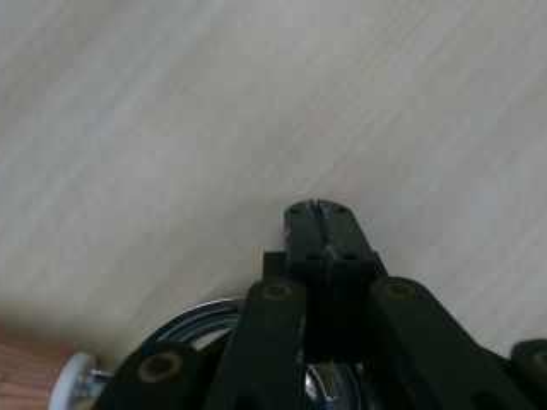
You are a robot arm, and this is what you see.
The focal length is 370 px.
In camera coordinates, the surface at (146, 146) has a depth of 16.3 cm.
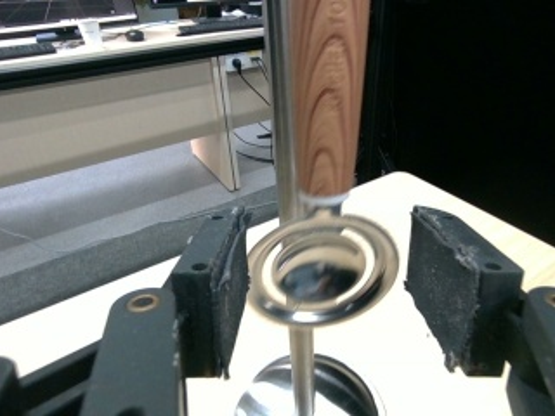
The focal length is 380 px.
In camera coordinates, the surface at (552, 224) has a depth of 99.2 cm.
